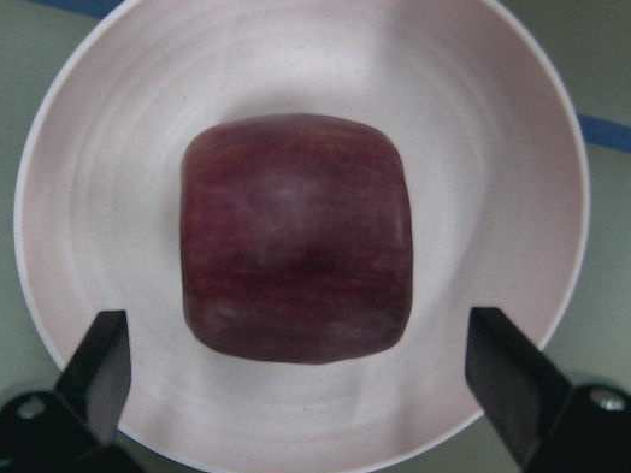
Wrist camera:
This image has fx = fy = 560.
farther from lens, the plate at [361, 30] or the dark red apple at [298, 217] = plate
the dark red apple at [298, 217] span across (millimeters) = 57
